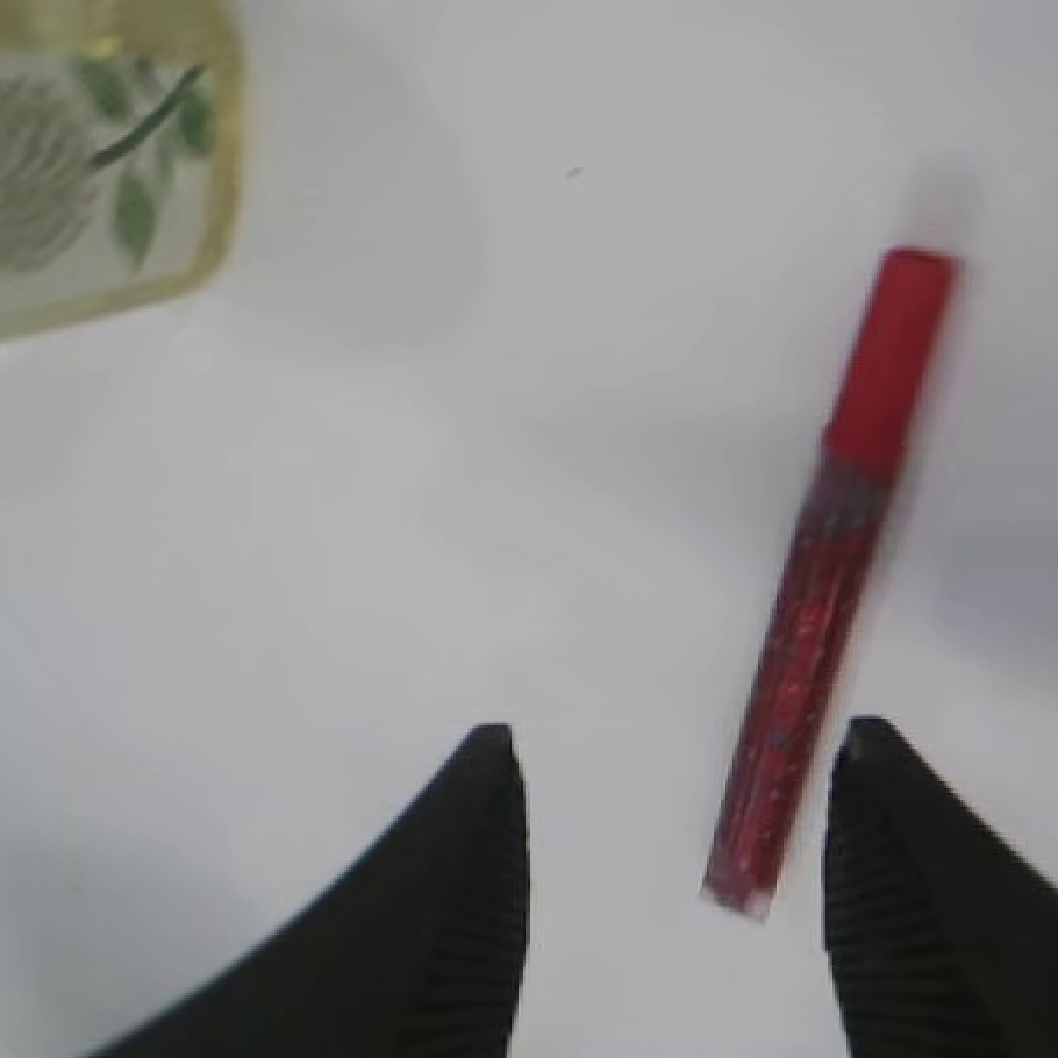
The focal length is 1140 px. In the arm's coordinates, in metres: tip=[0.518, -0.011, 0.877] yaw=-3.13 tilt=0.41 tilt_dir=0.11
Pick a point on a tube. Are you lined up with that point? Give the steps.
Tube: pixel (828, 584)
Spot straight below the gripper: (844, 484)
Offset right in the image ≈ -0.001 m
Offset up in the image ≈ -0.019 m
Image right, in the arm's axes = (cos(yaw), sin(yaw)) = (cos(-3.13), sin(-3.13)) = (-1.000, -0.012)
Image up, in the arm's axes = (-sin(yaw), cos(yaw)) = (0.012, -1.000)
Move = offset right × image right + offset up × image up = -0.001 × (-1.000, -0.012) + (-0.019) × (0.012, -1.000) = (0.001, 0.019) m
Goal = tip + move = (0.518, -0.011) + (0.001, 0.019) = (0.519, 0.008) m
Length of the move = √(0.001² + 0.019²) = 0.019 m
Lined up (within 0.02 m)? 0.019 < 0.02, so yes
